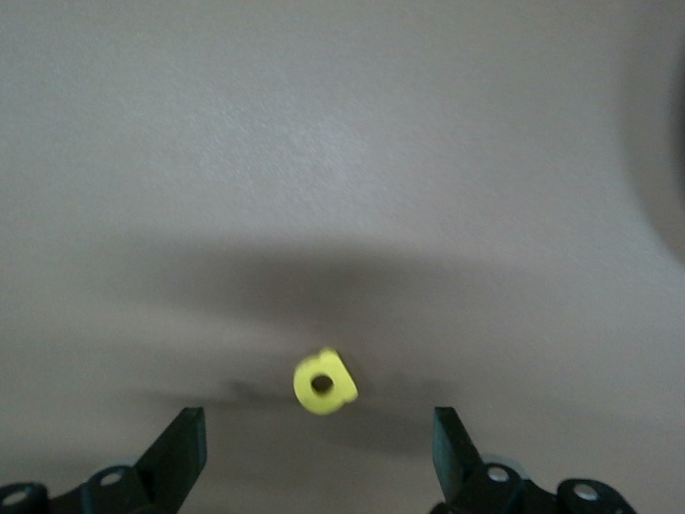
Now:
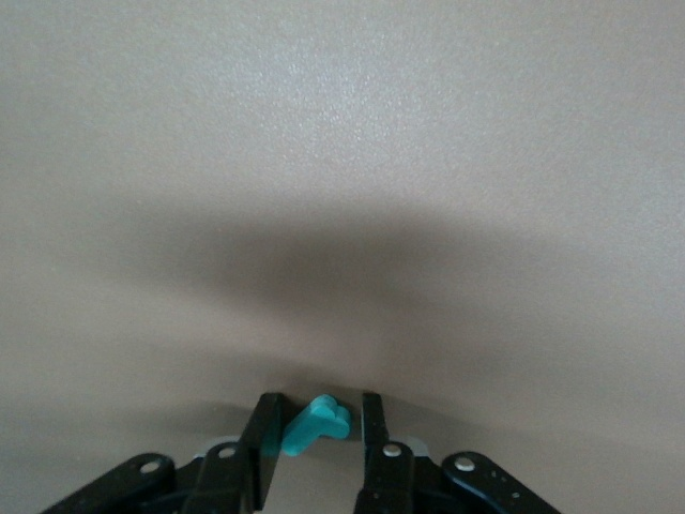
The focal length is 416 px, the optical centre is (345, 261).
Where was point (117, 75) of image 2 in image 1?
[17, 297]
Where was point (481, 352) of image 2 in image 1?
[315, 471]
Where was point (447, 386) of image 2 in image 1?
[294, 499]
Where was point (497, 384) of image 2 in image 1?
[332, 494]
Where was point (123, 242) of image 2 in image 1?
[27, 416]
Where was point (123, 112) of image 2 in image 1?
[24, 323]
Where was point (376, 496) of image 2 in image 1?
on the gripper
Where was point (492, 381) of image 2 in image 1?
[328, 492]
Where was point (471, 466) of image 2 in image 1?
on the gripper
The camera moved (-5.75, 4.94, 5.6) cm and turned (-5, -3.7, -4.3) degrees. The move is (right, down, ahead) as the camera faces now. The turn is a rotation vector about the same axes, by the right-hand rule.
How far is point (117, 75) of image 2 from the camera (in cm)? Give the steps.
In image 1: (17, 297)
Lens distortion: small
Corrected for the turn = (17, 297) rotated by (5, 3.7, 4.3) degrees = (58, 237)
Shift in y = 237 - 75 = 162 px
Pixels from centre = 237 - 261 = -24 px
Depth = (focal length · move down - pixels from centre · move ahead) / shift = (416 · 4.94 - (-24) · 5.6) / 162 = (2055.04 - (-134.4)) / 162 = 2189.44 / 162 = 13.5 cm
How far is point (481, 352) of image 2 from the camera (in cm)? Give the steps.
In image 1: (315, 471)
Lens distortion: small
Corrected for the turn = (315, 471) rotated by (5, 3.7, 4.3) degrees = (329, 425)
Shift in x = 329 - 481 = -152 px
Pixels from centre = 329 - 345 = -16 px
Depth = (focal length · move right - pixels from centre · move ahead) / shift = (416 · (-5.75) - (-16) · 5.6) / (-152) = (-2392 - (-89.6)) / (-152) = -2302.4 / (-152) = 15.1 cm
